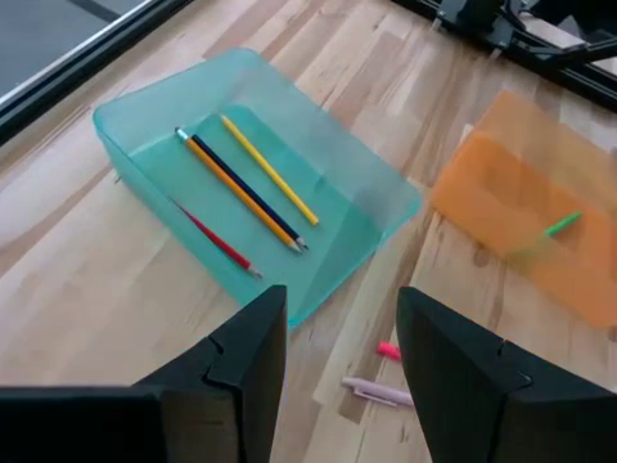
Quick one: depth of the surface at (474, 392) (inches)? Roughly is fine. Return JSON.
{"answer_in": 3}
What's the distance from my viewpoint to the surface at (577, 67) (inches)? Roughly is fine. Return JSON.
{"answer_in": 27}
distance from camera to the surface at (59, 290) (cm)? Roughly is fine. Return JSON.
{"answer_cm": 34}
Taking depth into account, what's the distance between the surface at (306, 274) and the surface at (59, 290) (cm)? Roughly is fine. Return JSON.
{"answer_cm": 21}
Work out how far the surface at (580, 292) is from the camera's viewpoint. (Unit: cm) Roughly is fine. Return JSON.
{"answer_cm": 43}
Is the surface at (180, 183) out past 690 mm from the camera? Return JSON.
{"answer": false}
